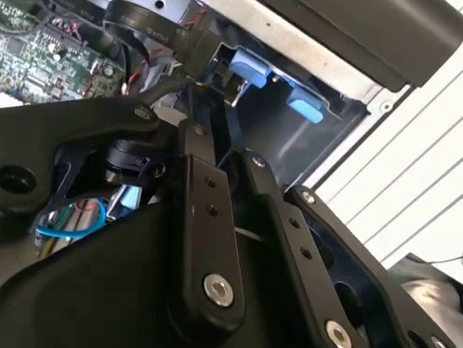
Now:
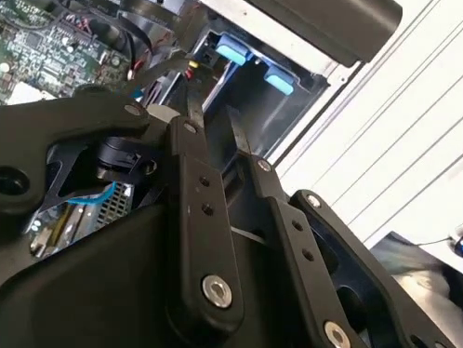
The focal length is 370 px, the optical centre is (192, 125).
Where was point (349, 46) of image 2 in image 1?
[397, 67]
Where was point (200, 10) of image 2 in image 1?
[207, 17]
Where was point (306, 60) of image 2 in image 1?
[341, 83]
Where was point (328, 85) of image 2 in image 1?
[368, 113]
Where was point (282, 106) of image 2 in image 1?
[303, 130]
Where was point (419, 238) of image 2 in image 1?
[433, 257]
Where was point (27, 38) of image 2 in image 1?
[8, 44]
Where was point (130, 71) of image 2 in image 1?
[124, 84]
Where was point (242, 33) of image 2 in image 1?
[261, 47]
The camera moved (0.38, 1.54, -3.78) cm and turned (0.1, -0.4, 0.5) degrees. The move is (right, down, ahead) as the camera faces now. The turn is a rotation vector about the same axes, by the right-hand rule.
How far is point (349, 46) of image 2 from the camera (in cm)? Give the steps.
Match in image 1: (397, 67)
Lens distortion: small
Corrected for the turn = (397, 67) rotated by (-0.1, 0.4, -0.5) degrees = (400, 66)
Disparity in x = 400 - 349 = 51 px
Pixels from centre = 400 - 192 = 208 px
Depth = (focal length · move right - pixels from centre · move ahead) / disparity = (370 · 0.38 - 208 · (-3.78)) / 51 = (140.6 - (-786.24)) / 51 = 926.84 / 51 = 18.2 cm
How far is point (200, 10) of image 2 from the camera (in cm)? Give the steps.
Match in image 1: (207, 17)
Lens distortion: small
Corrected for the turn = (207, 17) rotated by (-0.1, 0.4, -0.5) degrees = (209, 18)
Disparity in x = 209 - 200 = 9 px, too small to triangulate
Estimated depth ≈ 20.1 cm
